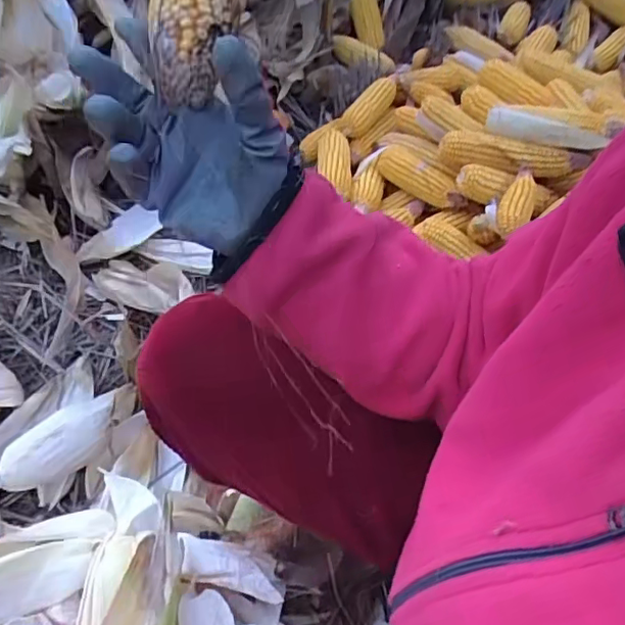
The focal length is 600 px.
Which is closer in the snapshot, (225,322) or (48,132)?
(225,322)

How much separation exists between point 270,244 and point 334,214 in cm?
5.0

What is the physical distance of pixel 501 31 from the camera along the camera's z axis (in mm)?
1311

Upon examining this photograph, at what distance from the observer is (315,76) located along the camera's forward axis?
3.673ft

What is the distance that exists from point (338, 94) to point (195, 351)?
0.850 meters

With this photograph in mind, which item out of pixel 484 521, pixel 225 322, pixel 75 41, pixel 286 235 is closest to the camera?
pixel 484 521

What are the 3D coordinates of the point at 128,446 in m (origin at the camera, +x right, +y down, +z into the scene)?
(-0.248, 0.181, 0.810)

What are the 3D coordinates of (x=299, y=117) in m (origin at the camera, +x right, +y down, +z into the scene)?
(-0.024, -0.373, 1.155)

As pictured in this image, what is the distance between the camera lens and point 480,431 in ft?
1.022

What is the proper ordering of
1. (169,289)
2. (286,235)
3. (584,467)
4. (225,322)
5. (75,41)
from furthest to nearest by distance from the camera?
(75,41) → (169,289) → (225,322) → (286,235) → (584,467)

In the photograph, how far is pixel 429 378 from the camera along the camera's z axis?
0.426 meters

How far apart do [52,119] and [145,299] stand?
38.2cm

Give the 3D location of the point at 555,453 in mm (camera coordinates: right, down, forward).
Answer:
(108, 63, 268)

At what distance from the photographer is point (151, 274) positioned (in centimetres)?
93.9

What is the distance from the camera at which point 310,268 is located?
0.375 metres

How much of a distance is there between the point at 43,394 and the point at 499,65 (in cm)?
92.8

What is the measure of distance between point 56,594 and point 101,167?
660 mm

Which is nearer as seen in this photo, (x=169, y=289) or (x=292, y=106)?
(x=169, y=289)

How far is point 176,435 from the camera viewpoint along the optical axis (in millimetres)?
475

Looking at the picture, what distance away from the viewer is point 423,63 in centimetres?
118.2

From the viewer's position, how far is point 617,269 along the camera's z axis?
272mm

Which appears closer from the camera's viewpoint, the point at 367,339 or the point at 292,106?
the point at 367,339

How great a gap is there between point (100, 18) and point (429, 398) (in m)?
1.106
